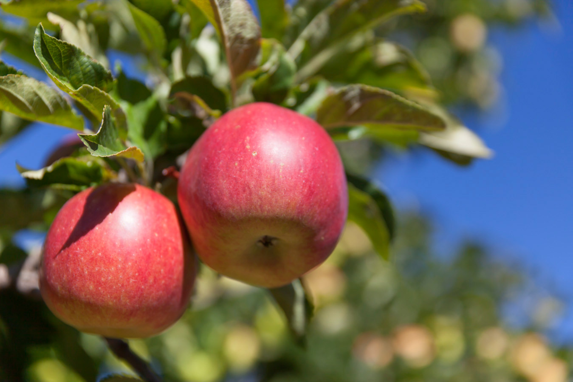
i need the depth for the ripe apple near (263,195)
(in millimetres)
262 mm
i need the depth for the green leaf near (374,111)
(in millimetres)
304 mm
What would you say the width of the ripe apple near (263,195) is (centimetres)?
7.7 cm
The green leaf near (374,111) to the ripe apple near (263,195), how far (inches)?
3.0 in
